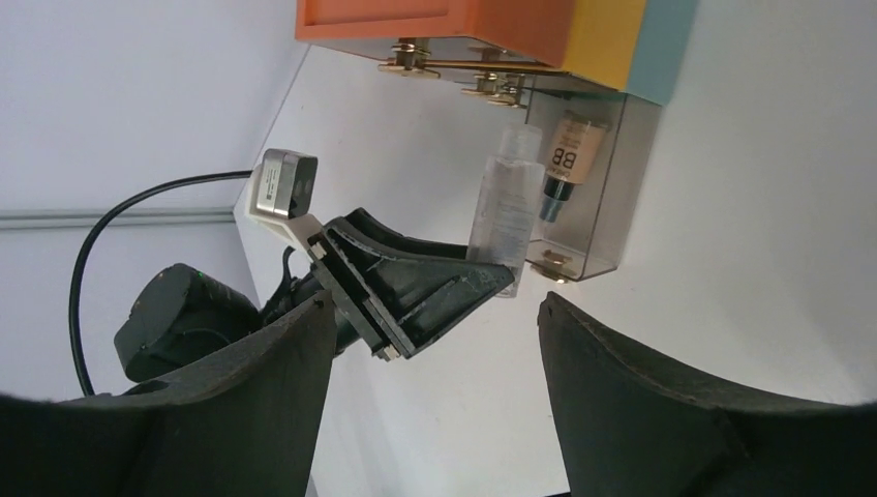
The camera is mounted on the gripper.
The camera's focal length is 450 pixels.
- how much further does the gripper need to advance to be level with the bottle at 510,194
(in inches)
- Looks like 5.1 in.
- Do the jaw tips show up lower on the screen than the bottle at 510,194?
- Yes.
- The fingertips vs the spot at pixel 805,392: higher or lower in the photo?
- In the photo, the fingertips appear higher than the spot at pixel 805,392.
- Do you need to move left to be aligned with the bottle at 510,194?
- No.
